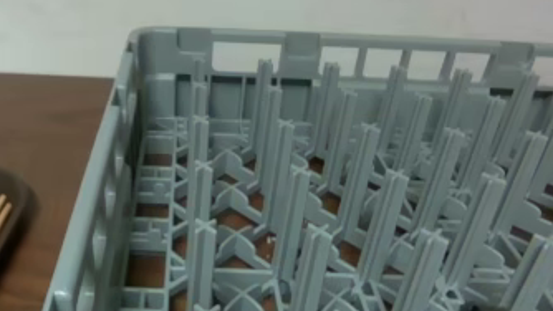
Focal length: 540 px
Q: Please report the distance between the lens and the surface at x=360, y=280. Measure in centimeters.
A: 33.6
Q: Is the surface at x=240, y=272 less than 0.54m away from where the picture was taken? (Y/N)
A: Y
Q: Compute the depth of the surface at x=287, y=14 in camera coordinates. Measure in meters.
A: 0.550
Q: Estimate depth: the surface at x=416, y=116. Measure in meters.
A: 0.427
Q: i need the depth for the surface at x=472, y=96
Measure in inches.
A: 17.9
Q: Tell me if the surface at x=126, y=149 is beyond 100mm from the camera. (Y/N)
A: Y
